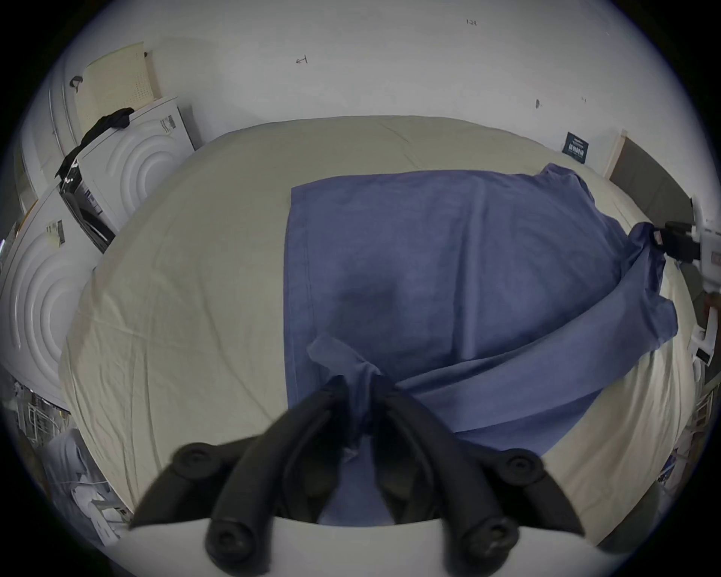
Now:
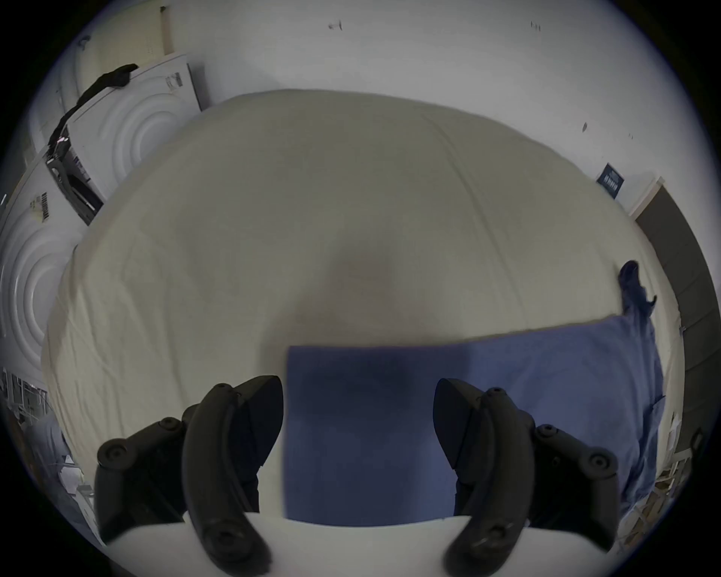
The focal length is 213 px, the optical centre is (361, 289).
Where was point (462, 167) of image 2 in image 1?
[417, 157]
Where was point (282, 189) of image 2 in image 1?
[283, 190]
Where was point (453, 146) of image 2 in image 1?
[411, 145]
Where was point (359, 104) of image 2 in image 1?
[333, 128]
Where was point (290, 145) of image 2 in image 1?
[283, 164]
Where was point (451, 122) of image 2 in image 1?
[411, 128]
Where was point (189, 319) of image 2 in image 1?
[221, 275]
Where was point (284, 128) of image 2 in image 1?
[276, 153]
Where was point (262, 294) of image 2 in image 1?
[277, 248]
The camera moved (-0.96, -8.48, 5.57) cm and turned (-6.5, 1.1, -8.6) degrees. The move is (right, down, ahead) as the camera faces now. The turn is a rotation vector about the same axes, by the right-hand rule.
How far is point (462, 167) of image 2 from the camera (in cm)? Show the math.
Match in image 1: (417, 157)
Lens distortion: too large to triangulate
Depth ≈ 24.9 cm
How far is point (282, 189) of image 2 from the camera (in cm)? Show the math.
Match in image 1: (283, 190)
Lens distortion: too large to triangulate
Depth ≈ 20.6 cm
